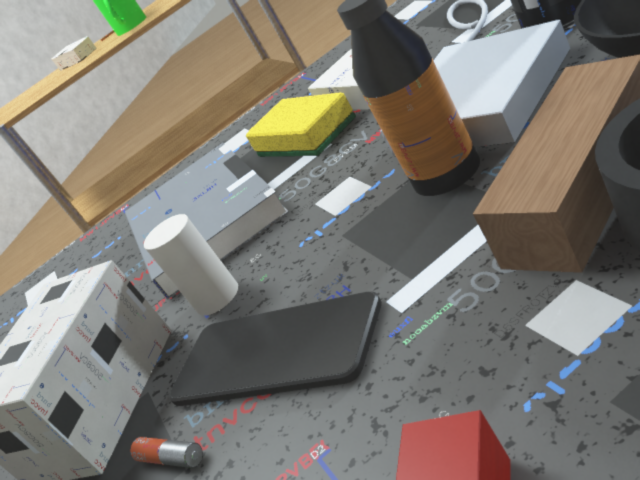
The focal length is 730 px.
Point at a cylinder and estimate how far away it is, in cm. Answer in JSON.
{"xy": [191, 264], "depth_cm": 53.0}
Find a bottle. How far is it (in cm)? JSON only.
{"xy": [408, 98], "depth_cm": 48.0}
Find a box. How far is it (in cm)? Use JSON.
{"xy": [75, 373], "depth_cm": 47.0}
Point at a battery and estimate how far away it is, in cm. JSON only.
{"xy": [167, 452], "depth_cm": 42.8}
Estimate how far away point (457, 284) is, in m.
0.435
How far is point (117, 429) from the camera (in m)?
0.487
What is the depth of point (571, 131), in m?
0.419
